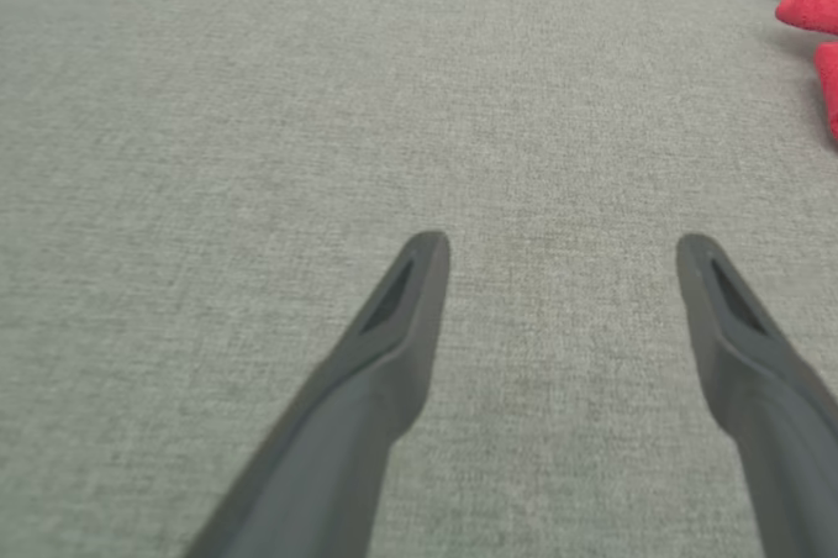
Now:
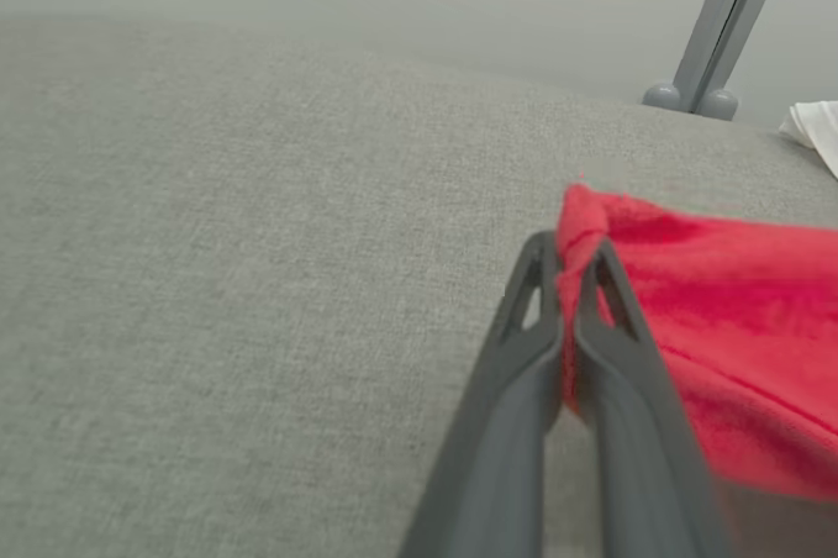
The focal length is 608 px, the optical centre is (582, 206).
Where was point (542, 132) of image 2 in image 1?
out of view
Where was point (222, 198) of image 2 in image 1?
[230, 8]
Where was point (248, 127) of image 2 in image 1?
out of view
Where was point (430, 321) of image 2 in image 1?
[418, 83]
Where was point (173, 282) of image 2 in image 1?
[191, 58]
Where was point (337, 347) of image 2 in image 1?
[337, 97]
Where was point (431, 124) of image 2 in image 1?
out of view
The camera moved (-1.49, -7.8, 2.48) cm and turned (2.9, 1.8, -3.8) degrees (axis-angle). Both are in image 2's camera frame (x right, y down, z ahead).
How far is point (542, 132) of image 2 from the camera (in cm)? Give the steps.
In image 1: out of view, so can't triangulate
Depth by eye ≈ 31.8 cm
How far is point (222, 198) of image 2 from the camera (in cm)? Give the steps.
In image 1: (230, 8)
Lens distortion: small
Without the rotation = (230, 8) rotated by (-2.9, -1.8, 3.8) degrees = (223, 15)
Parallax in y = 15 - 198 = -183 px
Pixels from centre = 15 - 206 = -191 px
Depth = (focal length * move down - pixels from centre * move ahead) / parallax = (608 * (-7.8) - (-191) * 2.48) / (-183) = (-4742.4 - (-473.68)) / (-183) = -4268.72 / (-183) = 23.3 cm
